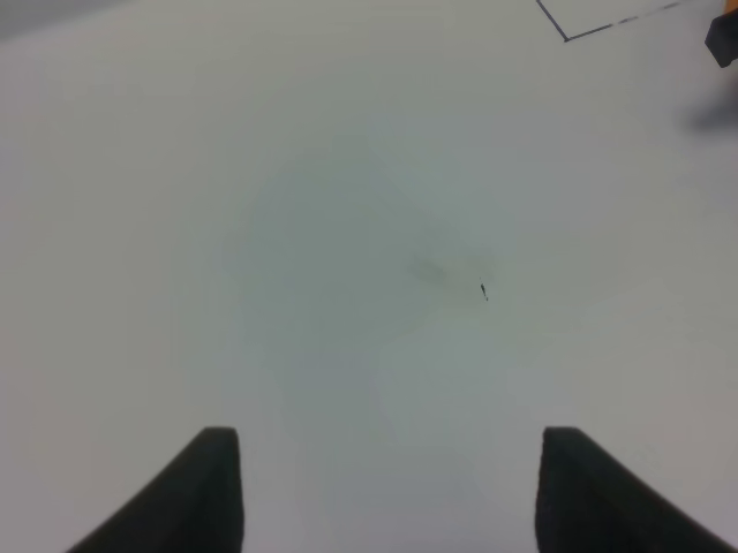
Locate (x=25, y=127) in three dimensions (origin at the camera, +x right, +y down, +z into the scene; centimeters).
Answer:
(-25.9, -11.4, 52.4)

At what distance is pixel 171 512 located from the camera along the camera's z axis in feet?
0.30

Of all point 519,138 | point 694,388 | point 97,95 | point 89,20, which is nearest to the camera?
point 694,388

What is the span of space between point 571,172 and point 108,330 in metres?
0.29

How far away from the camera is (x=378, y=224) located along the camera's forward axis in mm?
433

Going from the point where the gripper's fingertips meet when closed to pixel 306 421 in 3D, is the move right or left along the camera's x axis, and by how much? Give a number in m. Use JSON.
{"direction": "left", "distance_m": 0.040}

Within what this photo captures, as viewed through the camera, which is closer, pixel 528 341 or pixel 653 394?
pixel 653 394

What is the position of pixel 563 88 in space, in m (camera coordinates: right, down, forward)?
(0.125, -0.129, 0.470)

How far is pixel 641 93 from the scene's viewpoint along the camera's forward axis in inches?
18.02

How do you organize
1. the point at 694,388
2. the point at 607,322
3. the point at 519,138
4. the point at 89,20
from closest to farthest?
1. the point at 694,388
2. the point at 607,322
3. the point at 519,138
4. the point at 89,20

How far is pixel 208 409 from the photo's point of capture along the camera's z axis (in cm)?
38.2

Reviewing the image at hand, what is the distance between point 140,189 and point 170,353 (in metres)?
0.13

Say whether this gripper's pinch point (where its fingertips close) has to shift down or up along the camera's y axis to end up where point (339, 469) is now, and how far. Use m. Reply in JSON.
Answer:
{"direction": "down", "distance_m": 0.065}

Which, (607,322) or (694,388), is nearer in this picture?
(694,388)

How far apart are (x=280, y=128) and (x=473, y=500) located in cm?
28.3

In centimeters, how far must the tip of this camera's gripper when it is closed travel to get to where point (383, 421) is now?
24.5

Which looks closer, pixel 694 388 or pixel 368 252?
pixel 694 388

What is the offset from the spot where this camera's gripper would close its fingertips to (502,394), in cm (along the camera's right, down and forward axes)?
(6.2, 2.9, 24.0)

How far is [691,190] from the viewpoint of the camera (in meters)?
0.41

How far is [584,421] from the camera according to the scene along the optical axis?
35.0 centimetres

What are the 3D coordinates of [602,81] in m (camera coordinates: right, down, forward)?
(0.151, -0.133, 0.468)

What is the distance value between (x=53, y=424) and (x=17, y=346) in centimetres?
6.2

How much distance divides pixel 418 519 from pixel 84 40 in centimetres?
46.3

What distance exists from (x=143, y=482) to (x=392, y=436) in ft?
0.43

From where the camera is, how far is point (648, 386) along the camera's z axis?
0.35 meters

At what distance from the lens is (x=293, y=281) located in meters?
0.42

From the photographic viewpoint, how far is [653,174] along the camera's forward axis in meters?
0.42
